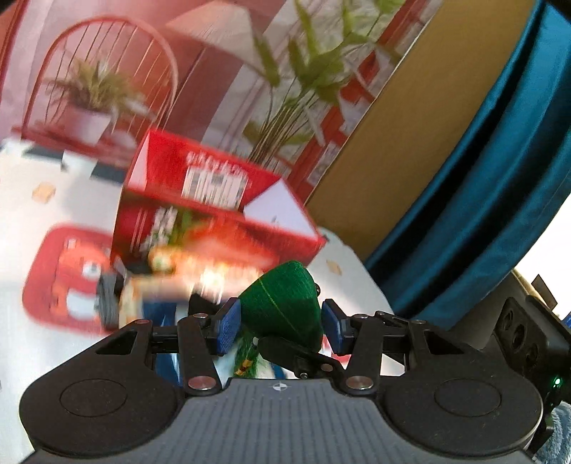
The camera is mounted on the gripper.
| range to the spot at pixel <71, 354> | 187 mm. |
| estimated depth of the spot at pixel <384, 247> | 795 mm. |
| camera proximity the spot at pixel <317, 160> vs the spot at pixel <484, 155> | The spot at pixel <484, 155>. |
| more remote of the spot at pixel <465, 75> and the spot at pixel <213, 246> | The spot at pixel <465, 75>. |
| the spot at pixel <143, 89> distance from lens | 487 mm. |
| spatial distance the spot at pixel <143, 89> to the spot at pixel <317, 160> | 512 mm. |
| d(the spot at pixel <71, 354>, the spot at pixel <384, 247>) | 815 mm. |
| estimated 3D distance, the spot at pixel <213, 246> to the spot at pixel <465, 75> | 912 mm. |
